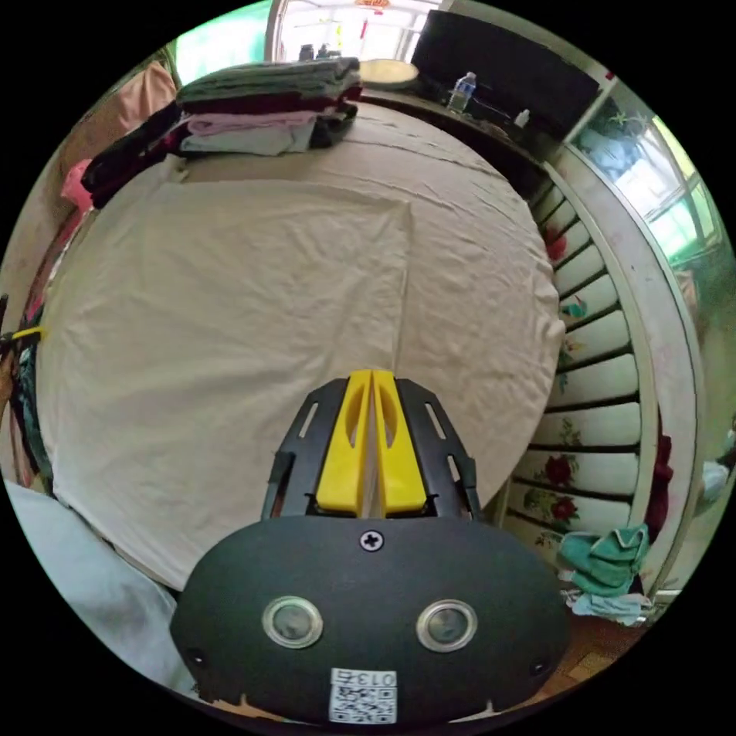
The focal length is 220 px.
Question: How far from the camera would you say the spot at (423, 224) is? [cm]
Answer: Approx. 30 centimetres

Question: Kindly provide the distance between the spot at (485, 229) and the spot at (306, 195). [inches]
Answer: Approx. 13 inches

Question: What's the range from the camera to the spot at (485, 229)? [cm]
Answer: Approx. 33 centimetres

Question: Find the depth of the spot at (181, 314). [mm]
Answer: Approx. 207 millimetres

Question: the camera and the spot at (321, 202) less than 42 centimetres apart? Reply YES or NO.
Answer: YES

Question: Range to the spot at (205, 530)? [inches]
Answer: Approx. 6 inches

